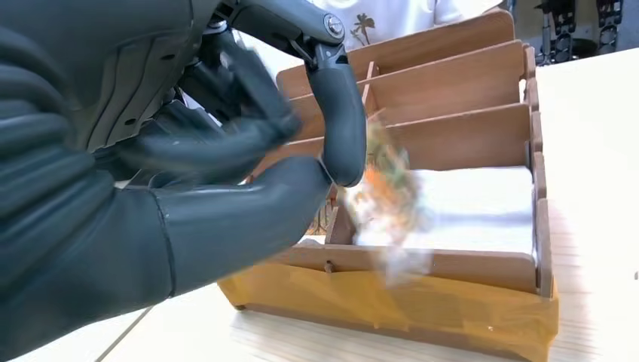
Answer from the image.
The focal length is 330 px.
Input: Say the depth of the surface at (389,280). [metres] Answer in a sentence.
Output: I'd say 0.163 m.
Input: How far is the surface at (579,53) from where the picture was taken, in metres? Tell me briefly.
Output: Approximately 1.793 m.
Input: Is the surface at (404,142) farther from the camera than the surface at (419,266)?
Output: yes
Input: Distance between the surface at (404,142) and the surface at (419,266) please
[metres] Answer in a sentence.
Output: My estimate is 0.080 m.
